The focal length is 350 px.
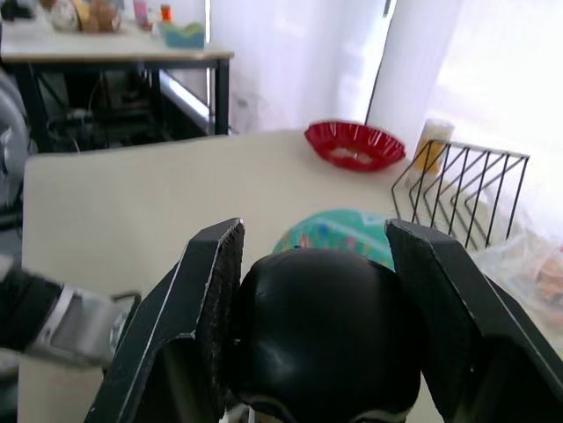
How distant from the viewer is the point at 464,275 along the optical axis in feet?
0.214

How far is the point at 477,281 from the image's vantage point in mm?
64

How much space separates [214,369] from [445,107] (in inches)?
36.38

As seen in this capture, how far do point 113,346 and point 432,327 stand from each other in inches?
12.16

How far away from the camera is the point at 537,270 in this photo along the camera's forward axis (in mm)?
504

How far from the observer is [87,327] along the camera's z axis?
29.9 cm

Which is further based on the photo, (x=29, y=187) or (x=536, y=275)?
(x=29, y=187)

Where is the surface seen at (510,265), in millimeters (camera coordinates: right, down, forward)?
(343, 84, 511)

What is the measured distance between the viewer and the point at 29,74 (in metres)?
1.185

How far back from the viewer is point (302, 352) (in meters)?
0.066

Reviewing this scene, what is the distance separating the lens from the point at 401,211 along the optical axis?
65.0cm

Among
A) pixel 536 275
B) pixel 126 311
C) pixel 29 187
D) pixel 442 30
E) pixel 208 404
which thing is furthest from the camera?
pixel 442 30

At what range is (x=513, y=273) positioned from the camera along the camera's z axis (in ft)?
1.634

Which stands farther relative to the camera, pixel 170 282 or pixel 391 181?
pixel 391 181

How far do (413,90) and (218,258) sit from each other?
0.966m

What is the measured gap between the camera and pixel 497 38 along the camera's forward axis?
2.344 ft

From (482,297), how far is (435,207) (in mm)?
642

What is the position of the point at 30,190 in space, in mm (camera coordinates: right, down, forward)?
(-461, -34, 625)

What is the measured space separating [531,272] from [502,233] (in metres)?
0.123

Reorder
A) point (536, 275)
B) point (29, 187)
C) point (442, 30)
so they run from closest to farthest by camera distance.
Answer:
point (536, 275), point (29, 187), point (442, 30)

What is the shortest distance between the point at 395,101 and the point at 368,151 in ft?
0.675

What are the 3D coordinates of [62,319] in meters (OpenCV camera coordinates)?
(-0.186, 0.093, 0.288)

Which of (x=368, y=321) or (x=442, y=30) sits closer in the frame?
(x=368, y=321)
